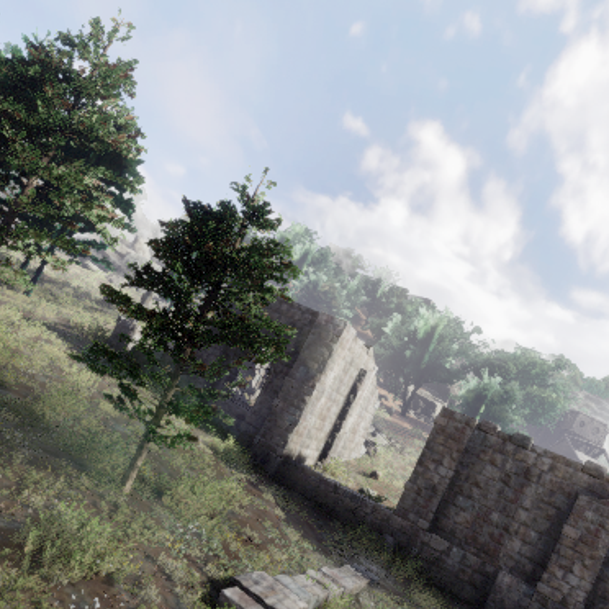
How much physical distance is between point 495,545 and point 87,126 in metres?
19.6

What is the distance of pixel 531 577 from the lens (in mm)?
16168

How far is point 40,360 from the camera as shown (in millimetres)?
17533

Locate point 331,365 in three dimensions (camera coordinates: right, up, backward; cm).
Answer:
(108, -263, -2119)

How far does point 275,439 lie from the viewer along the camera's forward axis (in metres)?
20.4

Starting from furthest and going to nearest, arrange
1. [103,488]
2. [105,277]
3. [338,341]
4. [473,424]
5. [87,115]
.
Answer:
[105,277] > [338,341] > [473,424] > [87,115] > [103,488]

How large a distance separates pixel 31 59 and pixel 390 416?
41.7 meters

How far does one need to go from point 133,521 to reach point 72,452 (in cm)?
286

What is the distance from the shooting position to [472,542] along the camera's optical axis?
17.2 m

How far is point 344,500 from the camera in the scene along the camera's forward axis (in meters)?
18.9

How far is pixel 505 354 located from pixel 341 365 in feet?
138

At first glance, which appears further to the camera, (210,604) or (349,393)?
(349,393)

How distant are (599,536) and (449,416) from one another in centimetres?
584

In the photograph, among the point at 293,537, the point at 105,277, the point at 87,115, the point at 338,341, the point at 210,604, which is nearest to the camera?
the point at 210,604

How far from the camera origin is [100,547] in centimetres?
817

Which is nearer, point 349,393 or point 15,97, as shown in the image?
point 15,97

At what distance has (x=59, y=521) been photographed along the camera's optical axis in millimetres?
8276

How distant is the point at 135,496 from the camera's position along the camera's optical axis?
462 inches

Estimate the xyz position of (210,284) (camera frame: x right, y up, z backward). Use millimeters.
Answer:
(-2134, 373, -11909)

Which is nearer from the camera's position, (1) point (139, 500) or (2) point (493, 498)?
(1) point (139, 500)

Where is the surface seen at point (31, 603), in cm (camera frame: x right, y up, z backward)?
(-386, -424, -678)

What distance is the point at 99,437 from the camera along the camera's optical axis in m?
13.8

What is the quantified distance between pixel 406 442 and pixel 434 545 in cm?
2266
